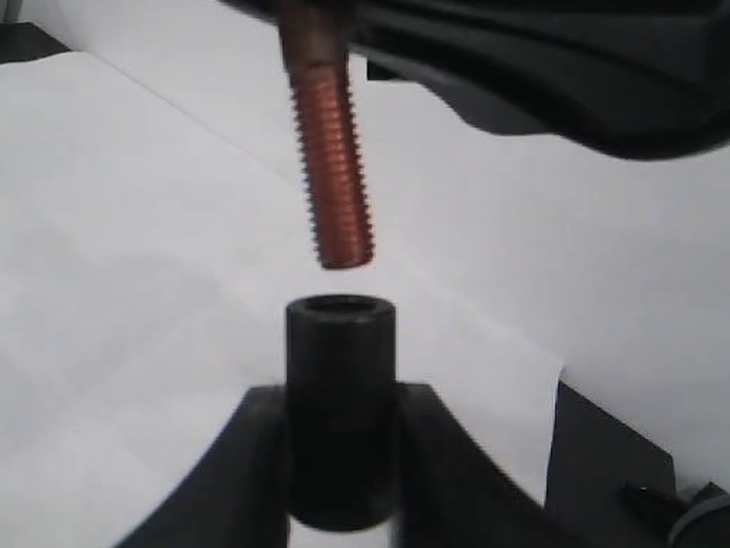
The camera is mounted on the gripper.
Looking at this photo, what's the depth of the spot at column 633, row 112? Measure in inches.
4.7 in
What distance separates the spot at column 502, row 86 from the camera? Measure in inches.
4.9 in
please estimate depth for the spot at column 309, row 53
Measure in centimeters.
10.5 cm
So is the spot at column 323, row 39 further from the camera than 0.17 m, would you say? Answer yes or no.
no
